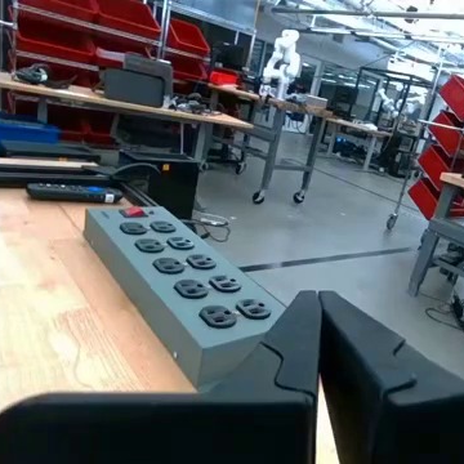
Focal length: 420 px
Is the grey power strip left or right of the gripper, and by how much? 6.9 centimeters to the left.
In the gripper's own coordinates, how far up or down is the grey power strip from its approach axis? 13.8 centimeters down.
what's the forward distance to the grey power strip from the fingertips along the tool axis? 22.5 centimeters.
